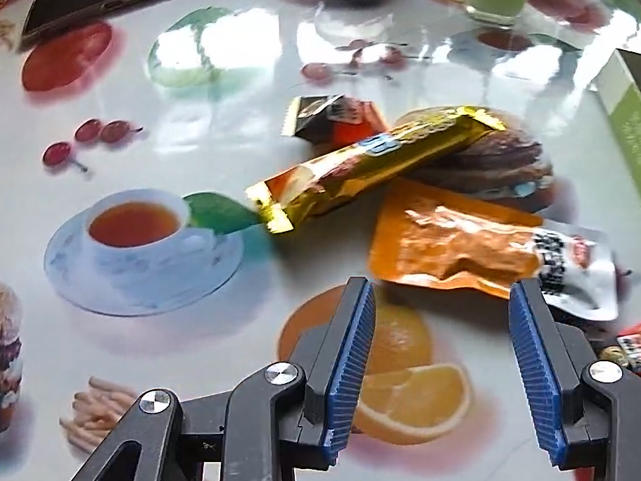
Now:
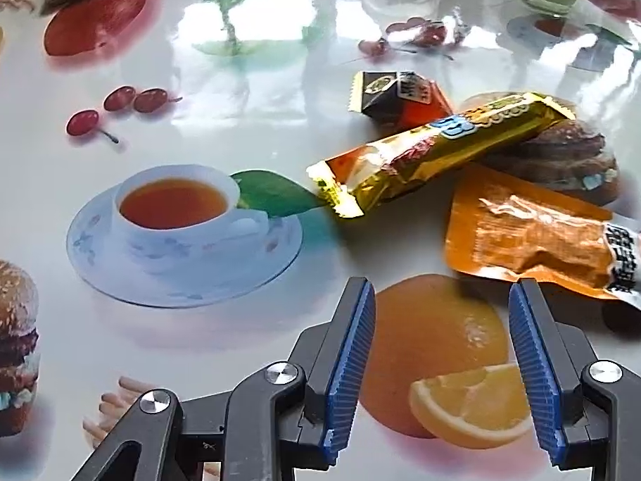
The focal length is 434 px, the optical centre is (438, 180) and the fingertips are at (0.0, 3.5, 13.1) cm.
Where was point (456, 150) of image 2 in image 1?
[382, 166]
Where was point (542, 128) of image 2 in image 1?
[472, 140]
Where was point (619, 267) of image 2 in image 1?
[547, 272]
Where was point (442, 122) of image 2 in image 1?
[369, 141]
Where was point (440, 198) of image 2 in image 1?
[367, 212]
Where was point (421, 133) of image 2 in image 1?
[347, 152]
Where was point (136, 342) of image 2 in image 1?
[104, 347]
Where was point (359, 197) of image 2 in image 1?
[289, 213]
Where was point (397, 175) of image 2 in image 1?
[324, 192]
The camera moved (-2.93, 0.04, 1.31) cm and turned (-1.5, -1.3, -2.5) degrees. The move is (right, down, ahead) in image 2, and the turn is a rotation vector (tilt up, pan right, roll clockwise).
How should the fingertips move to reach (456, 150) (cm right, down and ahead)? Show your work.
Same point in image 1: (382, 166)
Lens distortion: small
Corrected for the turn = (382, 166) rotated by (1.5, 1.3, 2.5) degrees = (393, 152)
Parallax in x = 393 − 456 = -63 px
Pixels from centre = 393 − 438 = -45 px
Depth = (focal length × move right − pixels from centre × move ahead) / parallax = (434 × (-2.93) − (-45) × 1.31) / (-63) = (-1271.62 − (-58.95)) / (-63) = -1212.67 / (-63) = 19.2 cm
Right of the camera = (x − centre x) × depth / focal length = (456 − 438) × 19.2 / 434 = 0.8 cm
Down from the camera = (y − centre y) × depth / focal length = (150 − 180) × 19.2 / 434 = -1.3 cm
From the fingertips = (right, down, depth) − fingertips = (0.8, -1.3, 19.2) − (0.0, 3.5, 13.1) = (0.8, -4.8, 6.1) cm
Would the fingertips close on that exact spot? no
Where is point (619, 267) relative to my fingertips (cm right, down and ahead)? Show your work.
Same point in image 1: (547, 272)
Lens distortion: too large to triangulate
Estimated depth ≈ 18.5 cm
Right of the camera ≈ 8.4 cm
Down from the camera ≈ 4.0 cm
From the fingertips = (right, down, depth) − fingertips = (8.4, 4.0, 18.5) − (0.0, 3.5, 13.1) = (8.4, 0.5, 5.4) cm
Would the fingertips close on that exact spot? no
